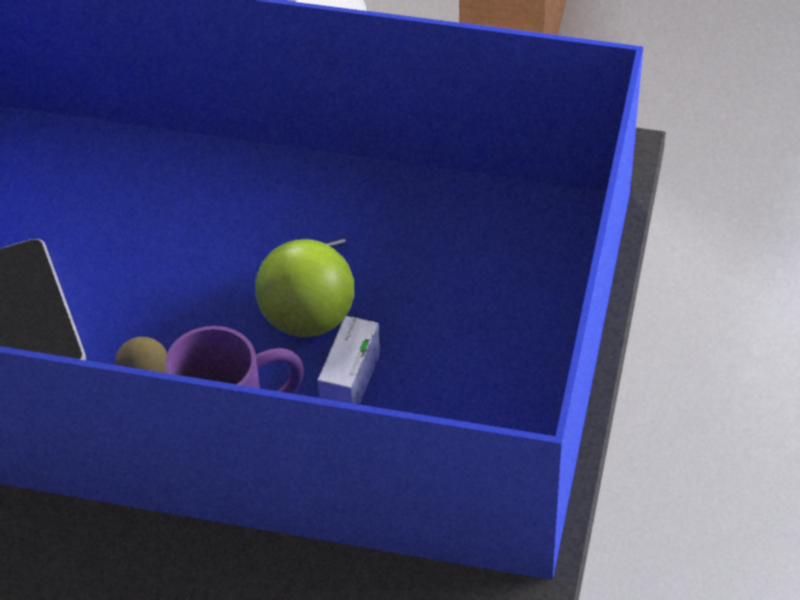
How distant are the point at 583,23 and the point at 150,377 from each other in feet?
5.950

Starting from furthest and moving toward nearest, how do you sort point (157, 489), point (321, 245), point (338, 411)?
point (321, 245)
point (157, 489)
point (338, 411)

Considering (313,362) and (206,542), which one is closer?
(206,542)

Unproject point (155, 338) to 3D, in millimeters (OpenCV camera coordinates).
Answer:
(-199, 31, 1593)

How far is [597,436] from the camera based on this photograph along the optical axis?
1522 millimetres

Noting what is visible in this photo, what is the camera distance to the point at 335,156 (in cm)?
172.3

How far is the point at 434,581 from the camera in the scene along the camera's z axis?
56.70 inches

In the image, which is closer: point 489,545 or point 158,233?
point 489,545

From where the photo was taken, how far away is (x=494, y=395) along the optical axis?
154.7 cm

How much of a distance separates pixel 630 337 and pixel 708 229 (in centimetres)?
23.1

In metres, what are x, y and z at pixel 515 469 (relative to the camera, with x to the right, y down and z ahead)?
(0.079, 0.117, 1.343)

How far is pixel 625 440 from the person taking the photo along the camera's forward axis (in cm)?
252.1

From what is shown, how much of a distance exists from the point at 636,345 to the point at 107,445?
4.279 ft

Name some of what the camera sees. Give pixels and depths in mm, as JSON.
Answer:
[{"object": "phone", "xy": [34, 303], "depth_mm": 1610}]

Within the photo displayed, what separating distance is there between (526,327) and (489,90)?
20.2 centimetres

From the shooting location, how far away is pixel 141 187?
1.704 meters

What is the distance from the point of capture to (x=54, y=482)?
1.487 metres

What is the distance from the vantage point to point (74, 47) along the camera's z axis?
1.697 meters
